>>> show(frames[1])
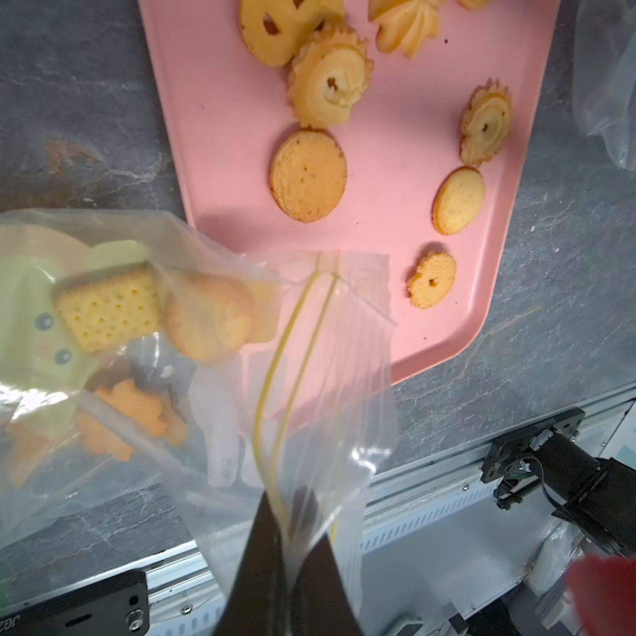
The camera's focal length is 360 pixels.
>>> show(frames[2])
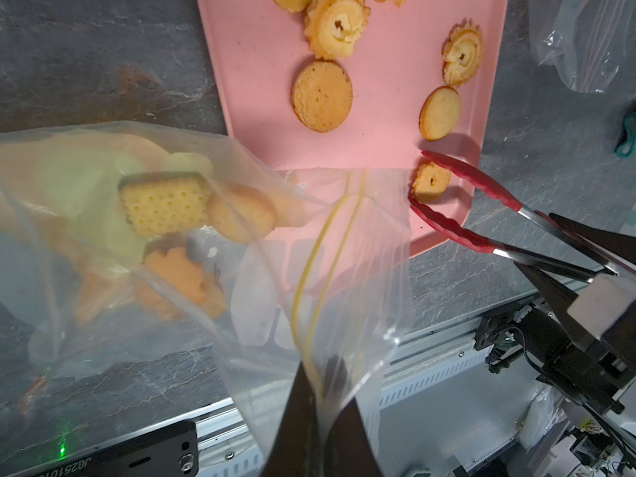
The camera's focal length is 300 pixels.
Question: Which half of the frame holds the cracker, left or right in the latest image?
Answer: left

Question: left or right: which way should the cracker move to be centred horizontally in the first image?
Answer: right

